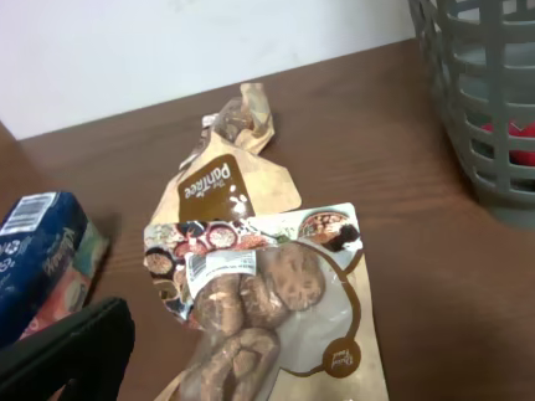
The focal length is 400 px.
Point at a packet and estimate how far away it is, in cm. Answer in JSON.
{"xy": [261, 277], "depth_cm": 25.8}
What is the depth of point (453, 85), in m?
0.22
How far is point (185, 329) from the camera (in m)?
0.30
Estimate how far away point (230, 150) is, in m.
0.38
